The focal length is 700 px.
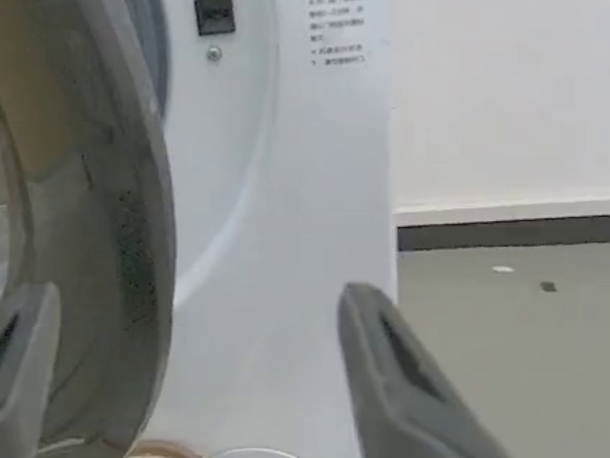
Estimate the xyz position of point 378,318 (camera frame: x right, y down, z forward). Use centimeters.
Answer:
(1.0, 1.3, 10.3)

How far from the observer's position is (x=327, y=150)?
42.8cm

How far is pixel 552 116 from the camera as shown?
955mm

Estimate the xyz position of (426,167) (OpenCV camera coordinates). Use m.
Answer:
(0.160, -0.082, 0.992)

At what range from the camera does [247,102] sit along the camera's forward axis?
43.3 centimetres

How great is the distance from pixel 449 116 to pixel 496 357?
0.313 meters

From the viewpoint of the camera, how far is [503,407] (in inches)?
31.21

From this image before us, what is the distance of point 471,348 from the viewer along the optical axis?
0.881 meters

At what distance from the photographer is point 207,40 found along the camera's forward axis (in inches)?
16.38

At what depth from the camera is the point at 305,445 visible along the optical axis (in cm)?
55.6

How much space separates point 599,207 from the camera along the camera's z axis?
1.011 meters

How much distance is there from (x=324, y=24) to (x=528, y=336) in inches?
24.14

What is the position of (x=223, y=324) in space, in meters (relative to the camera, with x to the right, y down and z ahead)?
(-0.059, 0.069, 0.498)

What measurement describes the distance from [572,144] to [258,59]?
0.666m

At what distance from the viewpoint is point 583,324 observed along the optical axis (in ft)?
2.972

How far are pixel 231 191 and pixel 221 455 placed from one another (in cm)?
23.6
